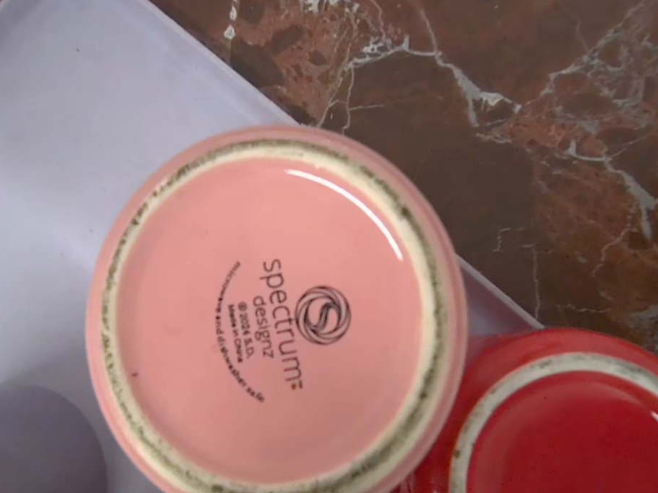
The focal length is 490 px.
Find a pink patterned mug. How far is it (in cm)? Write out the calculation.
Location: (273, 325)
Edge pixels: (103, 248), (442, 423)
Apparent size = √((442 − 103)² + (423 − 248)²) = 382 px
True size ≈ 8.1 cm
Depth = focal length × true size ÷ apparent size = 490 × 8.1 ÷ 382 = 10.4 cm
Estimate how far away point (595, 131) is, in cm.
22.1
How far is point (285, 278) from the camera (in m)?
0.108
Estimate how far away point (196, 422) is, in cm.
10.5
